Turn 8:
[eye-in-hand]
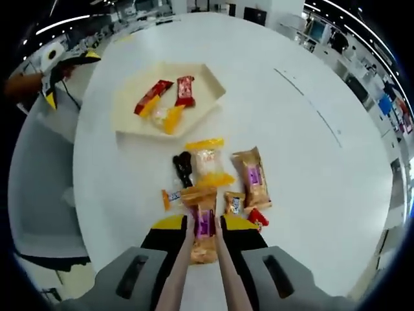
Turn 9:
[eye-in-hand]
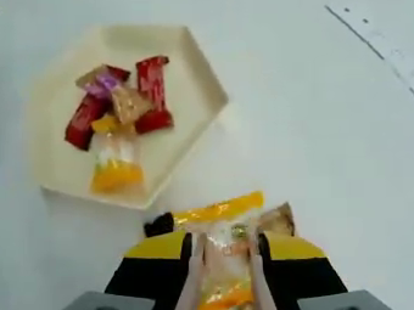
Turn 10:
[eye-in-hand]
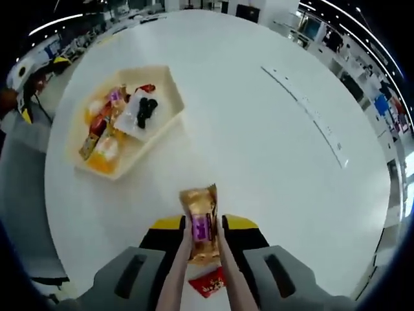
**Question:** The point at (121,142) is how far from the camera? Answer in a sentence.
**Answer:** It's 15.9 centimeters away.

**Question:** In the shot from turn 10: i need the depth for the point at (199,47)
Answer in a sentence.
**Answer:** It's about 30.0 centimeters away.

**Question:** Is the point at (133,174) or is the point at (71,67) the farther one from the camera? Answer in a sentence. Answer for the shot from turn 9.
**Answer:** The point at (71,67) is the farther one.

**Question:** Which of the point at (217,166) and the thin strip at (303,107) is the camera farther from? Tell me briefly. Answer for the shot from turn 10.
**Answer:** Looks like the thin strip at (303,107).

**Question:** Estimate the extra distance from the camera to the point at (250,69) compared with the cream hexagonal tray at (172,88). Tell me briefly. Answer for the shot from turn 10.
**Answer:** by 7.4 centimeters

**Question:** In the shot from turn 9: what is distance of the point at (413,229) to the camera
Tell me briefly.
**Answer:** About 19.3 centimeters from the camera.

